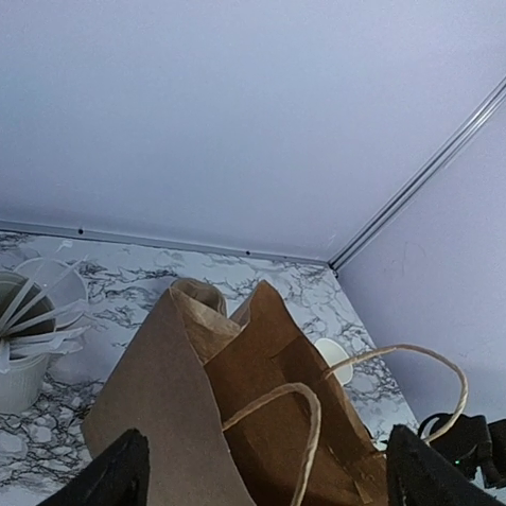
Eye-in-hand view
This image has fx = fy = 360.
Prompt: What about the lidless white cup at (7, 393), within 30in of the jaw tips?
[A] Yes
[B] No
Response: [A] Yes

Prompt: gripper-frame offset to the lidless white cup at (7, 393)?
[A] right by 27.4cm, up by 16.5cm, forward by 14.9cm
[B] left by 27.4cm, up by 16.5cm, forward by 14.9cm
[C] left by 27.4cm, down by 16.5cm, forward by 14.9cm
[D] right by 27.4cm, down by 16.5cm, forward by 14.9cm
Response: [C] left by 27.4cm, down by 16.5cm, forward by 14.9cm

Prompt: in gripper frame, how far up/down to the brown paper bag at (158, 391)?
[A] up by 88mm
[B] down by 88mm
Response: [B] down by 88mm

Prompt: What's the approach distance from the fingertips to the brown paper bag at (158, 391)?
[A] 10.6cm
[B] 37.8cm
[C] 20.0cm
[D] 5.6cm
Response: [A] 10.6cm

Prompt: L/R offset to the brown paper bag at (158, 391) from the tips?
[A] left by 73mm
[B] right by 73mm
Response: [A] left by 73mm

